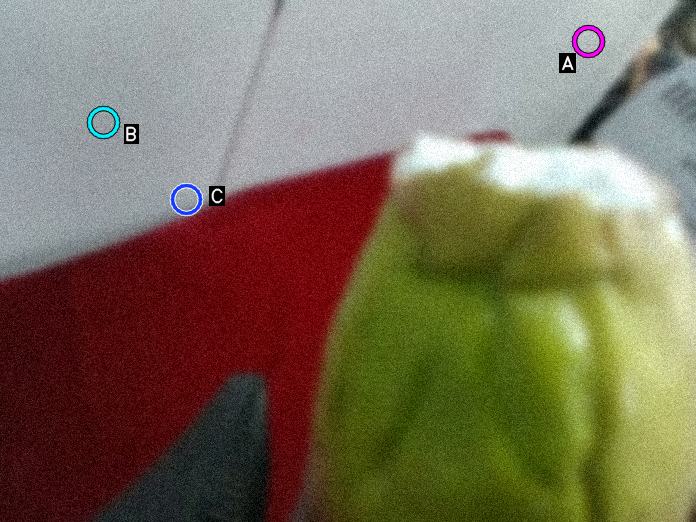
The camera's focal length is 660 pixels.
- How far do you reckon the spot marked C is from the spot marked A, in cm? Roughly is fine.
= 41
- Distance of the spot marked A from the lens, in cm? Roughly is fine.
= 62
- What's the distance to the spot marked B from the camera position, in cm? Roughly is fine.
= 35
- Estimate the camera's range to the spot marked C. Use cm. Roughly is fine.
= 44
